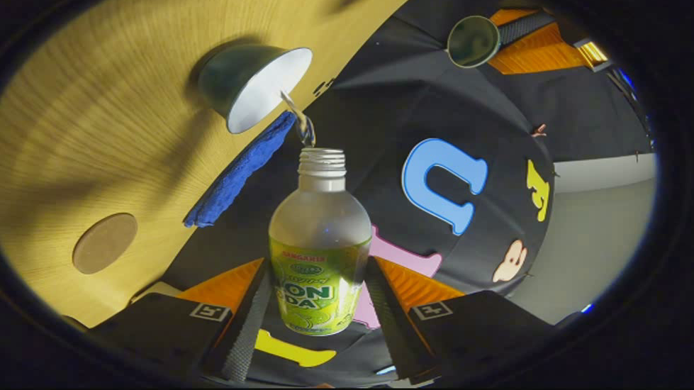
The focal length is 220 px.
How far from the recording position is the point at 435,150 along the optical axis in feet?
2.104

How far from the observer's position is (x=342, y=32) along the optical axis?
270mm

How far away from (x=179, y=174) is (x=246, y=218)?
12.70 inches

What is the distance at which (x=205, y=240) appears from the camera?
1.455ft

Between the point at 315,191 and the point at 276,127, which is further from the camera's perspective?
the point at 276,127

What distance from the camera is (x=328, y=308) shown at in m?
0.120

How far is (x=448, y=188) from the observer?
68.4cm

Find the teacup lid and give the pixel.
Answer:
(473, 42)

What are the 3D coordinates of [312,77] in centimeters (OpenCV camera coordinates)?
(-6.2, -27.2, 37.2)

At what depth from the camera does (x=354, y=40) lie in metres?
0.370

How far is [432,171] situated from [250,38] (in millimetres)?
668

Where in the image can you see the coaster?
(104,243)

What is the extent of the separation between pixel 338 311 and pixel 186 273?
50.5 centimetres

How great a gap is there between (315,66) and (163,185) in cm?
33.9

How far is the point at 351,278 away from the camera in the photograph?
0.122 metres

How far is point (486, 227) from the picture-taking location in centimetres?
68.0

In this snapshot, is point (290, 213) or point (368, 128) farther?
point (368, 128)

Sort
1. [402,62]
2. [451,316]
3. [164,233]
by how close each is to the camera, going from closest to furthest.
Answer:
[451,316]
[164,233]
[402,62]

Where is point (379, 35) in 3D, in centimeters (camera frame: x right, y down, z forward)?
(15.1, -64.8, 54.2)
